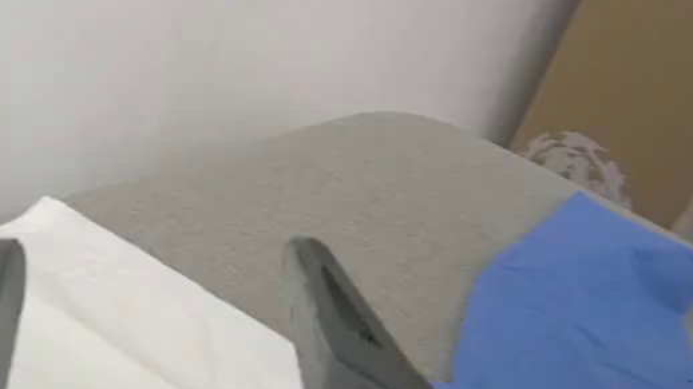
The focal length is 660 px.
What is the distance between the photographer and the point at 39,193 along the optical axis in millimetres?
534

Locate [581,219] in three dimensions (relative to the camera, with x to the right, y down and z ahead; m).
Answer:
(0.142, 0.015, 0.459)

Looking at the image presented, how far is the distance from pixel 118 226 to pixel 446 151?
0.838 feet

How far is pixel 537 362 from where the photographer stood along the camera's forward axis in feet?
1.099

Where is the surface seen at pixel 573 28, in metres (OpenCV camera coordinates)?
(0.320, -0.243, 1.049)

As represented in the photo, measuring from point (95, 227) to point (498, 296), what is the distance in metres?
0.212

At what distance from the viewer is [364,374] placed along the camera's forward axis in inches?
3.17

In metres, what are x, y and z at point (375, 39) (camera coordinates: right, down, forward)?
(0.031, -0.183, 0.798)

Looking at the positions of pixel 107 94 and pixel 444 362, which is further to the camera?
pixel 107 94

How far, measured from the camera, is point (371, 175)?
452 millimetres

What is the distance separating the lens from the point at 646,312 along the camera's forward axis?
39.7cm

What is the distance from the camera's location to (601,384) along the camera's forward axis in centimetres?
33.9

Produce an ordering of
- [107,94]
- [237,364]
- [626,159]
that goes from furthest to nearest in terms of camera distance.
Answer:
[626,159] > [107,94] > [237,364]

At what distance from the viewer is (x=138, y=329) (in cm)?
28.5

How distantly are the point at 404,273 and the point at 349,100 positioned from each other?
48.6 centimetres

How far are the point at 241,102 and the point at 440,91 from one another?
396mm

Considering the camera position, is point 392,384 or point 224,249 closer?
point 392,384

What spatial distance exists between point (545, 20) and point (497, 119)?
0.572ft

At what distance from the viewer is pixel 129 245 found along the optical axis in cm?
33.2

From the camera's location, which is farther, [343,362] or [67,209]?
[67,209]

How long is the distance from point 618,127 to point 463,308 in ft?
2.573

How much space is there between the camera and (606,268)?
16.31 inches

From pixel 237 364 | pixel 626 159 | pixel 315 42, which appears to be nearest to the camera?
pixel 237 364
